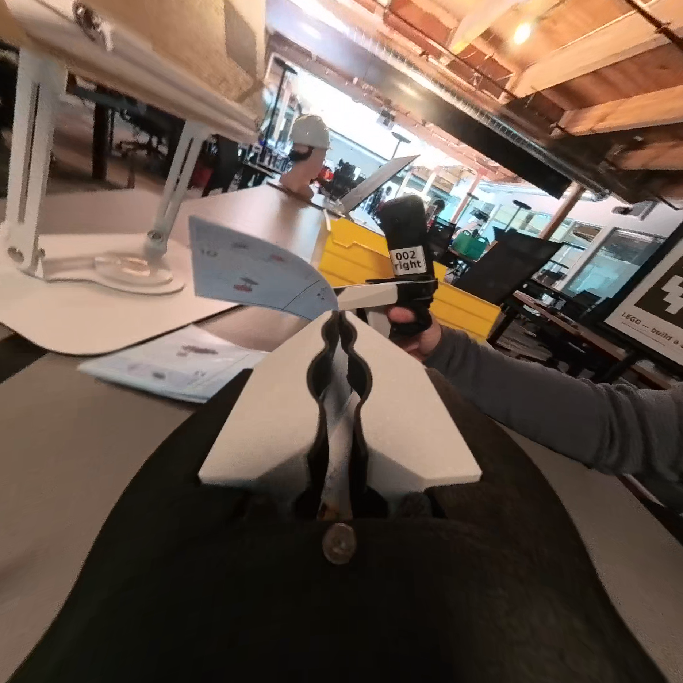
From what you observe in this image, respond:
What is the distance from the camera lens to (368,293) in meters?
0.227

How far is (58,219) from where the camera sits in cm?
31.9

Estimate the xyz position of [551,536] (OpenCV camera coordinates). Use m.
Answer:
(0.039, 0.036, 0.054)

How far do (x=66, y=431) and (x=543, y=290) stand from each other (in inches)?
230.63

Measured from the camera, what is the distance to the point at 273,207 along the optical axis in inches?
38.97

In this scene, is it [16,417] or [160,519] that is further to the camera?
[16,417]

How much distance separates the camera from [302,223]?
0.971 meters

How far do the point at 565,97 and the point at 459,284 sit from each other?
19.795 ft

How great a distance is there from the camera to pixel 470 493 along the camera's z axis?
0.201 feet

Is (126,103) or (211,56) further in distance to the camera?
(126,103)

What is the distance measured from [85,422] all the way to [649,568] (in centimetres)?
43.3

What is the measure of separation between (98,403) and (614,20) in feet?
18.773

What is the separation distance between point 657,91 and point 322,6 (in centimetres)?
473.0

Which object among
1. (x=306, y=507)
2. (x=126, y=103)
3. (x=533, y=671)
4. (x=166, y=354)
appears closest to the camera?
(x=533, y=671)

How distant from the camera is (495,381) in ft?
1.136

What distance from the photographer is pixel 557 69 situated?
3.960 m

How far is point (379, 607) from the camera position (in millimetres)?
43

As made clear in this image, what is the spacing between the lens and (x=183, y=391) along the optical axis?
0.186 meters

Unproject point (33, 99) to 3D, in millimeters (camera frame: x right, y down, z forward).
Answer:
(-173, -136, 167)

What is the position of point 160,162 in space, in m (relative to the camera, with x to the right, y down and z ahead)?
(-2.334, -2.329, 3.840)

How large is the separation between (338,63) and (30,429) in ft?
22.179

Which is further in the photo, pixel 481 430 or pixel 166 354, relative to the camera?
pixel 166 354

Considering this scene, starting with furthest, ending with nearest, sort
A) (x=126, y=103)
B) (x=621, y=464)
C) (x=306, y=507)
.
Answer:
(x=126, y=103)
(x=621, y=464)
(x=306, y=507)
